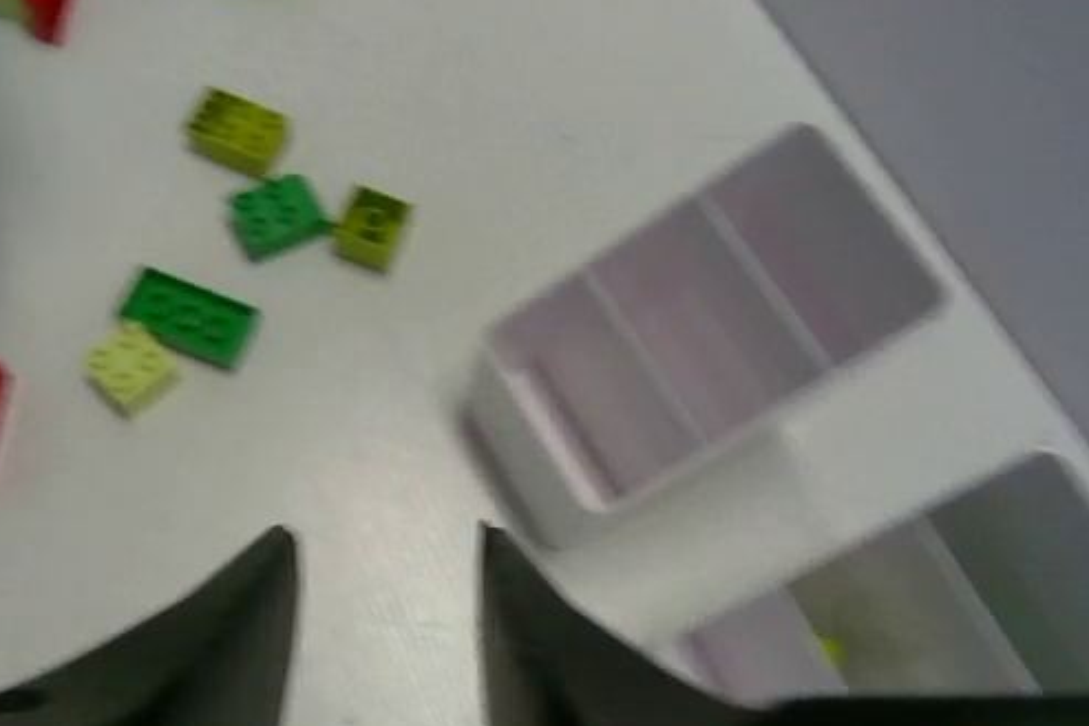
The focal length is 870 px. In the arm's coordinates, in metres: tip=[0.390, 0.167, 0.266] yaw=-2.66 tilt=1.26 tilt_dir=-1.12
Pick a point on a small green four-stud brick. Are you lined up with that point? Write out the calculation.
Small green four-stud brick: pixel (372, 228)
Spot straight below the gripper: (349, 695)
Offset right in the image ≈ 0.000 m
Offset up in the image ≈ 0.225 m
Image right, in the arm's axes = (cos(yaw), sin(yaw)) = (cos(-2.66), sin(-2.66)) = (-0.886, -0.463)
Image up, in the arm's axes = (-sin(yaw), cos(yaw)) = (0.463, -0.886)
Move = offset right × image right + offset up × image up = 0.000 × (-0.886, -0.463) + 0.225 × (0.463, -0.886) = (0.104, -0.199) m
Goal = tip + move = (0.390, 0.167) + (0.104, -0.199) = (0.494, -0.032) m
Distance to move = √(0.104² + (-0.199)²) = 0.225 m
Lined up (within 0.02 m)? 0.225 ≥ 0.02, so no
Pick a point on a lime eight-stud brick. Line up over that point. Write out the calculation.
Lime eight-stud brick: pixel (235, 131)
Spot straight below the gripper: (349, 695)
Offset right in the image ≈ -0.073 m
Offset up in the image ≈ 0.280 m
Image right, in the arm's axes = (cos(yaw), sin(yaw)) = (cos(-2.66), sin(-2.66)) = (-0.886, -0.463)
Image up, in the arm's axes = (-sin(yaw), cos(yaw)) = (0.463, -0.886)
Move = offset right × image right + offset up × image up = -0.073 × (-0.886, -0.463) + 0.280 × (0.463, -0.886) = (0.194, -0.214) m
Goal = tip + move = (0.390, 0.167) + (0.194, -0.214) = (0.584, -0.047) m
Distance to move = √(0.194² + (-0.214)²) = 0.289 m
Lined up before moving (within 0.02 m)? 0.289 ≥ 0.02, so no
